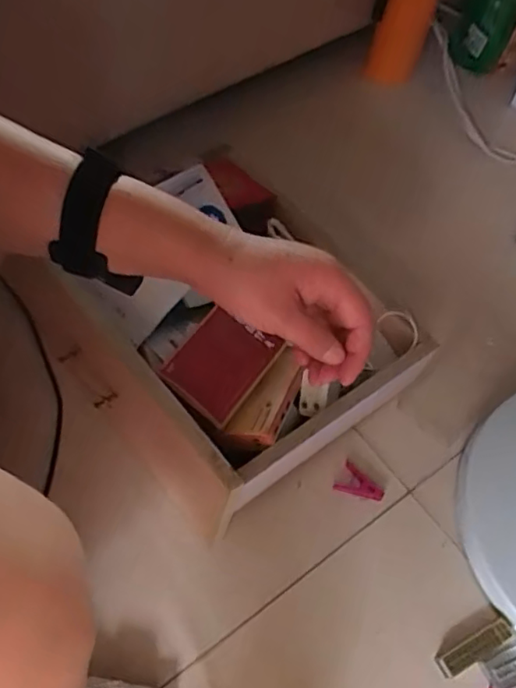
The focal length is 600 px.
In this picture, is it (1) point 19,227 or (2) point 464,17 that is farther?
(2) point 464,17

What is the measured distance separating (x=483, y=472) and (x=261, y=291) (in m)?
0.421

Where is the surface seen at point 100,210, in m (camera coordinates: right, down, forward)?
(-0.093, -0.076, 0.362)

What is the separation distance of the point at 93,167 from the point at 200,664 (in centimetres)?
45.9

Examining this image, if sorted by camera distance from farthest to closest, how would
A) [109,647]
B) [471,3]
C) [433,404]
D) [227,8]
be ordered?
[471,3] → [227,8] → [433,404] → [109,647]

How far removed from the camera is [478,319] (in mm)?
815

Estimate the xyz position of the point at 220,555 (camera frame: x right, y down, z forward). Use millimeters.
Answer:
(-40, 227, 616)

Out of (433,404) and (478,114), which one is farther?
(478,114)

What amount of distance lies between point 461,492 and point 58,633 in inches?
21.82

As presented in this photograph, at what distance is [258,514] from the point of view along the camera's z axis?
2.082 feet

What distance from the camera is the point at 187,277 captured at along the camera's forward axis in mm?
374

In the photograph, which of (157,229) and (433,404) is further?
(433,404)

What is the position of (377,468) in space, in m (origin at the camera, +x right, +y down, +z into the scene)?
(0.133, 0.142, 0.664)

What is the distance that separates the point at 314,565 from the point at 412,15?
2.561 ft

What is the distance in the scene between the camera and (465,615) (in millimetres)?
593

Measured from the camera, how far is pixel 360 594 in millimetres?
609

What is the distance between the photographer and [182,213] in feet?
1.202

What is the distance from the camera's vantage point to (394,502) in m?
0.648

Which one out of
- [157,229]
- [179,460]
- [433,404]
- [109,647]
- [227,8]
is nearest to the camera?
[157,229]

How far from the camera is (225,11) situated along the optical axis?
2.568 ft

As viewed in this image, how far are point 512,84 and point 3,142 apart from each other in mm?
860

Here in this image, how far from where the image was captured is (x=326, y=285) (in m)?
0.378

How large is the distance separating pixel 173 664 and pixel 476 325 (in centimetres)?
55.9
